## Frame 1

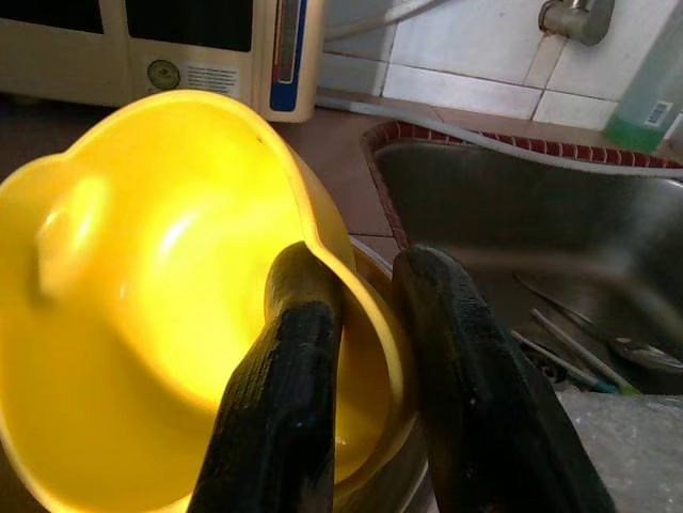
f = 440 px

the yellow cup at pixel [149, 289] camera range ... 16.1 centimetres.
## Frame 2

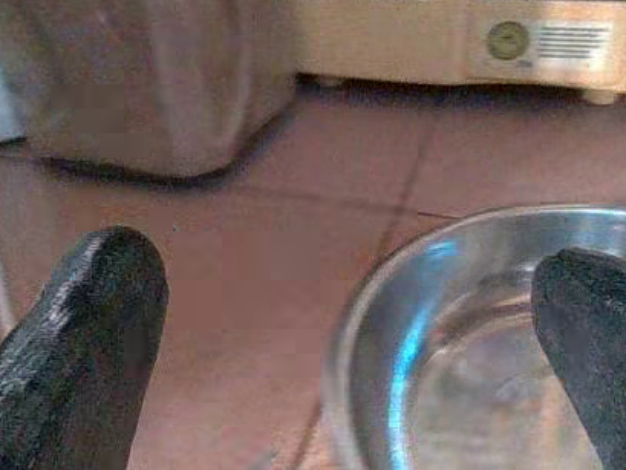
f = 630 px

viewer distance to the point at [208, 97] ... 25.5 centimetres.
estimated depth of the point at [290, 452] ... 16.8 centimetres.
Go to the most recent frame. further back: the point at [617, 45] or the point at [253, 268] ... The point at [617, 45].
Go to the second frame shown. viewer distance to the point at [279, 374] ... 19.1 centimetres.
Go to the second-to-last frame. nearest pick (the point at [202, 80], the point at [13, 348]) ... The point at [13, 348].
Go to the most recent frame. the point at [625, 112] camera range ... 32.7 centimetres.
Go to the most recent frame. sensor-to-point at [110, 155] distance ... 27.4 centimetres.
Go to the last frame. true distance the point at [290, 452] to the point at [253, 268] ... 8.3 centimetres.
